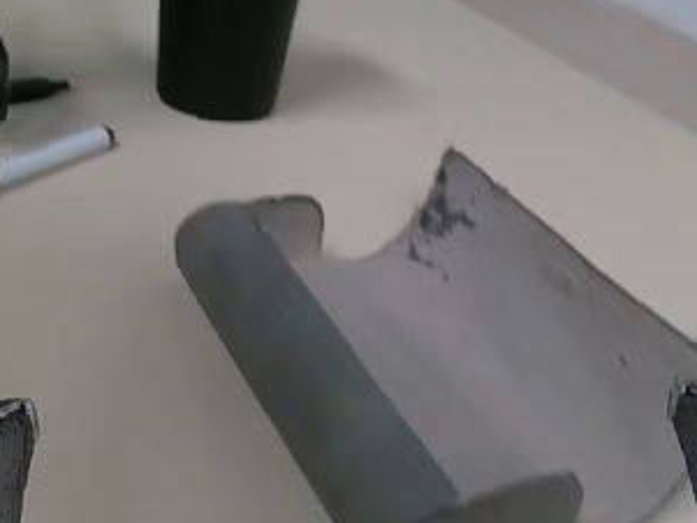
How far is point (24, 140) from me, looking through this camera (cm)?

37.9 cm.

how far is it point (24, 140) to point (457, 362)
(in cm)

20.6 cm.

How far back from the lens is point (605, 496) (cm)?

25.1 cm.

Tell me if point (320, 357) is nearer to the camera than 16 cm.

No.

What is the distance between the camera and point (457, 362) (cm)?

29.6 cm.

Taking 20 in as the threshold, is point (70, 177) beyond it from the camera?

No.

